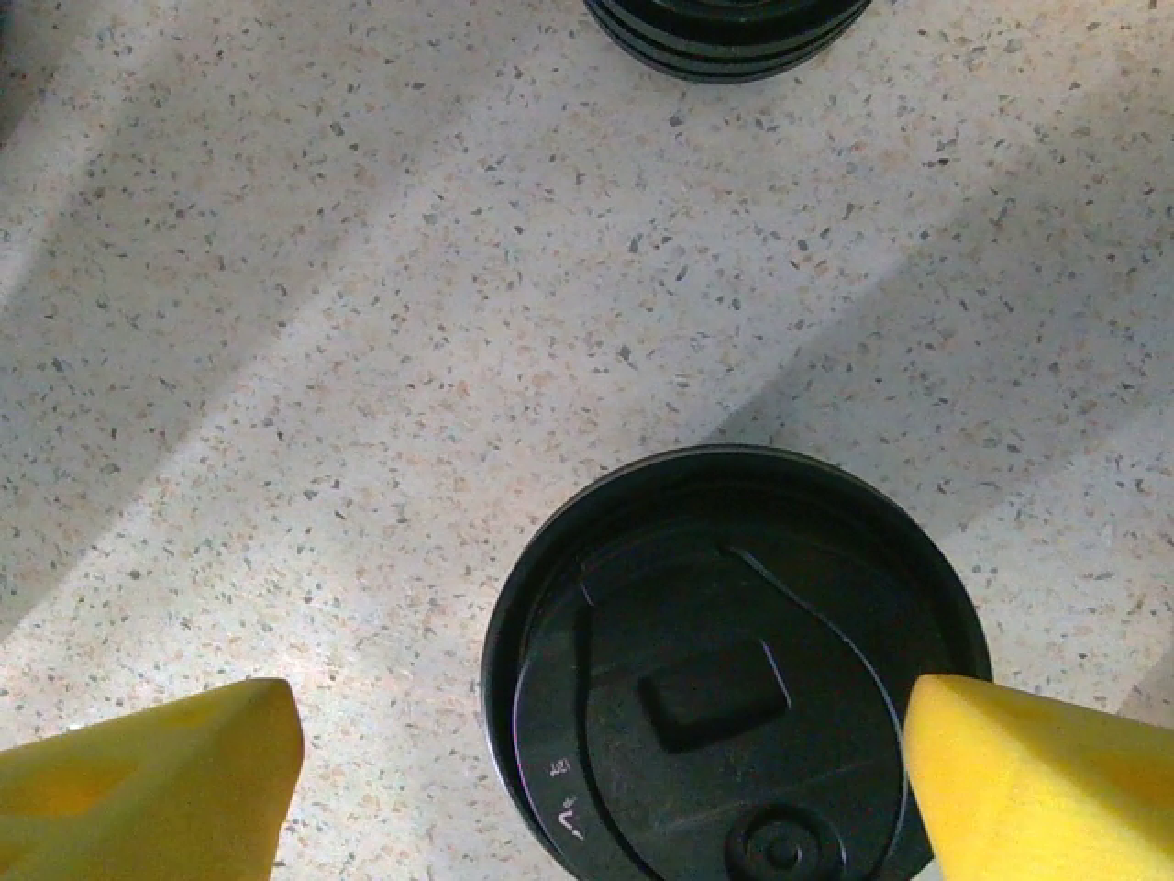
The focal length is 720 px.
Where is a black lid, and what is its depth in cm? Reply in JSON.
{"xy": [716, 632], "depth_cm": 11.3}
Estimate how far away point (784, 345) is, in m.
0.207
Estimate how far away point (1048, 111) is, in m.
0.192
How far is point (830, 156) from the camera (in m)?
0.200
